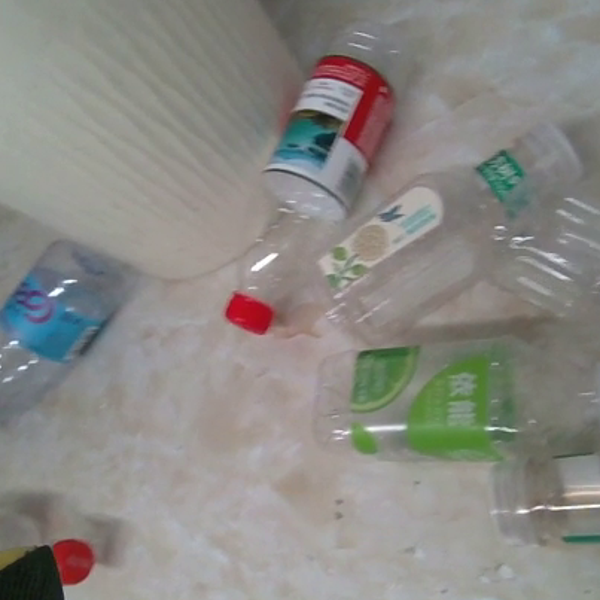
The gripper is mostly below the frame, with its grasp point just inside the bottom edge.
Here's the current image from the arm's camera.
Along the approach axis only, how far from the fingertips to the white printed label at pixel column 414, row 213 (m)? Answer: around 0.255 m
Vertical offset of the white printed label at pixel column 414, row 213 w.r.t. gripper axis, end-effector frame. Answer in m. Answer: up 0.002 m
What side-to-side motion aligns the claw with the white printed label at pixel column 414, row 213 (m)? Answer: right 0.042 m
